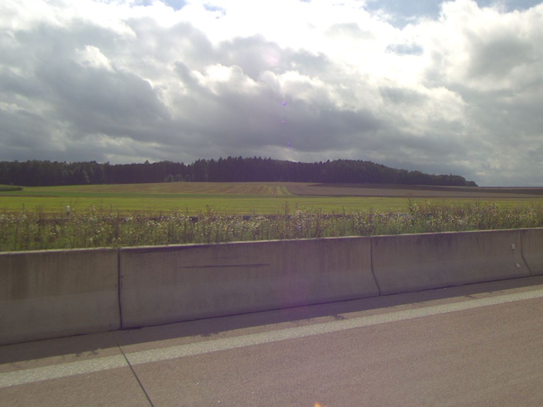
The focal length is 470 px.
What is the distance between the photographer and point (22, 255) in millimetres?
4767

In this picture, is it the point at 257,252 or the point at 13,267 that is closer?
the point at 13,267

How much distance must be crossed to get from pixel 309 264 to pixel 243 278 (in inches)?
38.7

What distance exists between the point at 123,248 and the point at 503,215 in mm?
6846

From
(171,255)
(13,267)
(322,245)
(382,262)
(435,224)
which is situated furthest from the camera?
(435,224)

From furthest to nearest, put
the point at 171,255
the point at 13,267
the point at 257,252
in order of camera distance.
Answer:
the point at 257,252, the point at 171,255, the point at 13,267

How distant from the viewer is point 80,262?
501cm

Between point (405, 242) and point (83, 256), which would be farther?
point (405, 242)

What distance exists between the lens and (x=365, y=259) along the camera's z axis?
22.1 feet

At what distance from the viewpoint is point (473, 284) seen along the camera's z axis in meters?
7.12

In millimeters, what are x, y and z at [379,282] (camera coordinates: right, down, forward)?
(1571, 1090, 6707)

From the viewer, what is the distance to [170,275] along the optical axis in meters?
5.43

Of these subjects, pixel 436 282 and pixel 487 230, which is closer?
pixel 436 282

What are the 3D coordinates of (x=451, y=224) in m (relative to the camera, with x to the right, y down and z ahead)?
(3.23, 0.36, 8.22)

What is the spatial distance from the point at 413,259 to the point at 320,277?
175 cm

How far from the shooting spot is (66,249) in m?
4.93

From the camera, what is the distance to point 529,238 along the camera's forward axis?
28.1ft

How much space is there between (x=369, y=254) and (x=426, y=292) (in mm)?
939

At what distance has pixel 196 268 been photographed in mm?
5545

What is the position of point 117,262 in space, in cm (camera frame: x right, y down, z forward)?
(-167, 62, 518)

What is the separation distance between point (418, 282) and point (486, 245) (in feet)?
6.19

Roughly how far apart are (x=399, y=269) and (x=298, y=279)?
5.82ft

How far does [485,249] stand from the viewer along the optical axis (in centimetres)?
792
